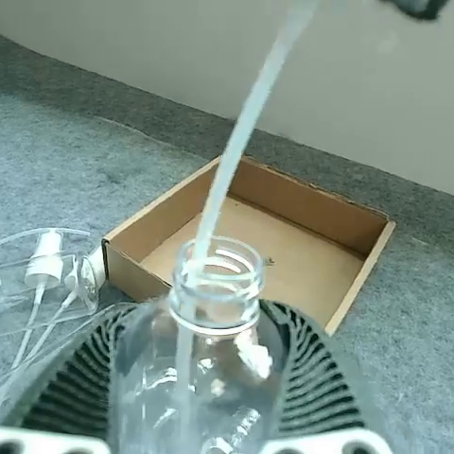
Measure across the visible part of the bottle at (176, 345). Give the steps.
Physical size: about 4.0 cm
Edge pixels: (116, 345), (283, 345)
Size in the image = 283 - 116 = 167 px
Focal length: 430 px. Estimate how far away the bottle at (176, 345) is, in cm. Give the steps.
Distance = focal length * physical size / size in the image = 430 * 4.0 / 167 = 10.3 cm
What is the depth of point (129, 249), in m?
0.305
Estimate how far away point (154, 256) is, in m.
0.330
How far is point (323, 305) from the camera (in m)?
0.307
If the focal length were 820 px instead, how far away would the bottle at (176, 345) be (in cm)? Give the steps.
Distance = focal length * physical size / size in the image = 820 * 4.0 / 167 = 19.6 cm
